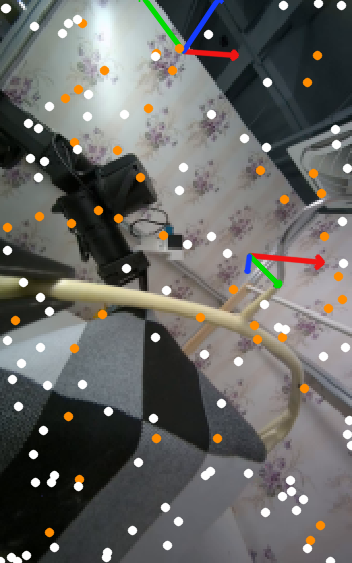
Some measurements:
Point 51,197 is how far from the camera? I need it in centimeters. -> about 66.3 centimetres
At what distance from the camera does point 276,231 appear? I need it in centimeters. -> about 90.1 centimetres
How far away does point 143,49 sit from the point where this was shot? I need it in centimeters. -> about 60.1 centimetres
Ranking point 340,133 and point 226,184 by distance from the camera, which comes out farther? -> point 340,133
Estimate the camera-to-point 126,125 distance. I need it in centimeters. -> about 65.2 centimetres
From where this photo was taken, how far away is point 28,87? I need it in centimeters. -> about 57.1 centimetres
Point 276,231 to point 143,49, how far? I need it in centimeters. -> about 76.9 centimetres
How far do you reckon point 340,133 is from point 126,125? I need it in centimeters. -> about 193.6 centimetres
